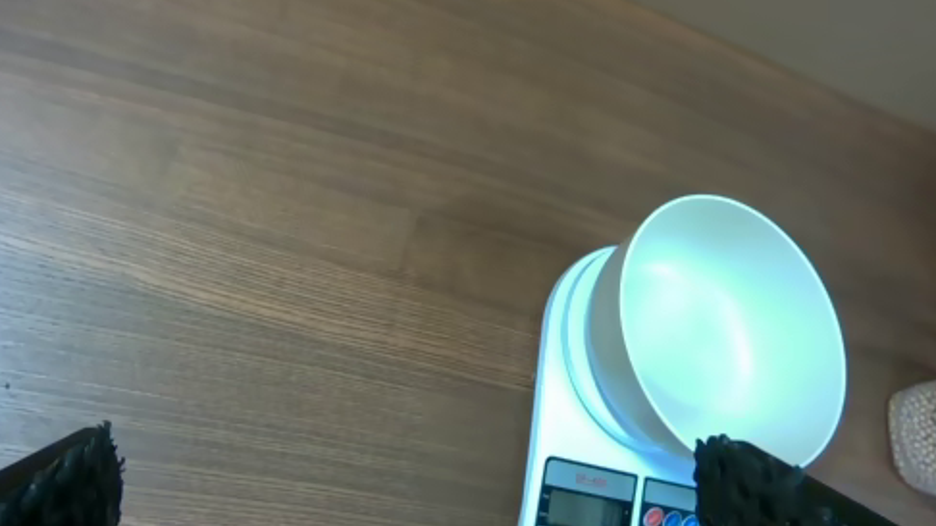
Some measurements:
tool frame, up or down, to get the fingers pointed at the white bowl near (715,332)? Down.
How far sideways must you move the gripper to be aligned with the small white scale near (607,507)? Right: 11.6cm.
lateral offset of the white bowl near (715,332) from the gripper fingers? Right: 20.3cm.
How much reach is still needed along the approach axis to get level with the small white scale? 20.8cm.
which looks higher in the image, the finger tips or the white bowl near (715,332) The white bowl near (715,332).
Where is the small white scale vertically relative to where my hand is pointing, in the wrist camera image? Down: 24.7cm.
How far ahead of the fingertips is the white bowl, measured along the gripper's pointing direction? 29.1cm.
